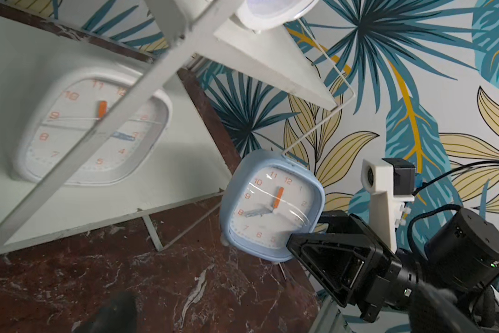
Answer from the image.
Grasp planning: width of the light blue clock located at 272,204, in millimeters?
95 millimeters.

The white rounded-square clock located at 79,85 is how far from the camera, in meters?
0.196 meters.

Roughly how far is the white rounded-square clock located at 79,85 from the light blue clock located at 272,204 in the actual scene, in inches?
7.4 inches.

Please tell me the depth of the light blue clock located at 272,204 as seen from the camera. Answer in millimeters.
304 millimeters.

